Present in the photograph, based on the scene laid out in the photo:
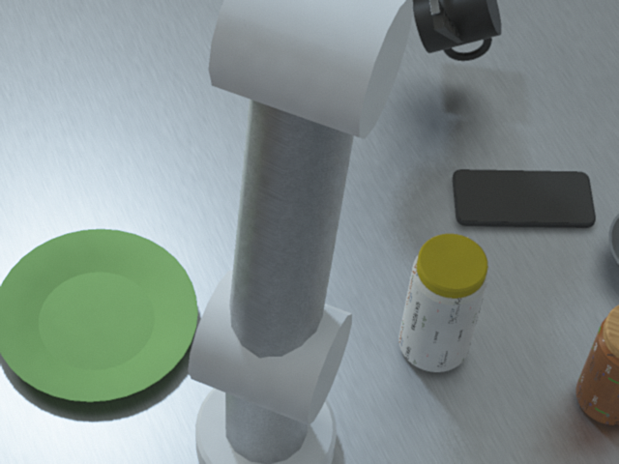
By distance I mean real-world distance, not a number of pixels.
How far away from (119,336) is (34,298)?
0.096 meters

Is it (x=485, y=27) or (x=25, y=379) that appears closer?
(x=25, y=379)

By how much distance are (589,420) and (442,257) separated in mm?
234

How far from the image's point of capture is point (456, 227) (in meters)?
1.559

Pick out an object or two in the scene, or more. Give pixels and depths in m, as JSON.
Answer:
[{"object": "plate", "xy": [96, 314], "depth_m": 1.468}, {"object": "mug", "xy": [465, 21], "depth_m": 1.575}]

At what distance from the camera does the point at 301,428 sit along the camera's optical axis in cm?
132.4

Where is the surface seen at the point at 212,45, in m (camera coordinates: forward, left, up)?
(0.971, 0.064, 0.123)

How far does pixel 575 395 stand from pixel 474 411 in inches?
4.10

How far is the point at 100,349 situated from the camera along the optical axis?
1.445 metres

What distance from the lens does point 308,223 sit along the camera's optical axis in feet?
3.555

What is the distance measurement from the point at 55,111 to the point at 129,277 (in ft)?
0.788

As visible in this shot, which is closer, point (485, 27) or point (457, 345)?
point (457, 345)

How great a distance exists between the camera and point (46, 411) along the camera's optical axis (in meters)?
1.407

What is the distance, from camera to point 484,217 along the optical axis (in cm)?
155.8

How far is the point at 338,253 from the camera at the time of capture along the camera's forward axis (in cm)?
153.1

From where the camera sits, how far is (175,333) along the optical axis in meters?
1.448

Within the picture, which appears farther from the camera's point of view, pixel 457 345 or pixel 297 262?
pixel 457 345

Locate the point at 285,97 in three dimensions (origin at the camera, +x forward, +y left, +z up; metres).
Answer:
(0.975, 0.016, 0.090)
